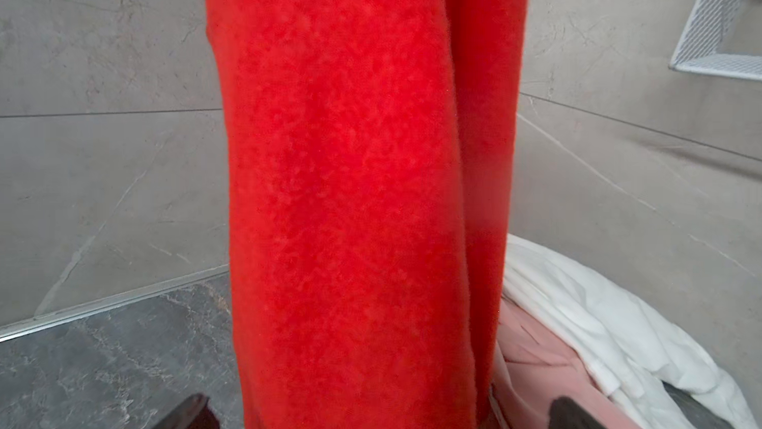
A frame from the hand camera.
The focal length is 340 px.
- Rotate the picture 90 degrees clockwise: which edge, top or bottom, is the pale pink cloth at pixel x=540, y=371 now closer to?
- bottom
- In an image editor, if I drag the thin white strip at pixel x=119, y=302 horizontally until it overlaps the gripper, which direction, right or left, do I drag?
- right
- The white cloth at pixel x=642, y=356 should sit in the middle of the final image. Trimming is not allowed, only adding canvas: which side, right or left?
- right
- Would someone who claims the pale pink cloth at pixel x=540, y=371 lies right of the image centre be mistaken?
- no
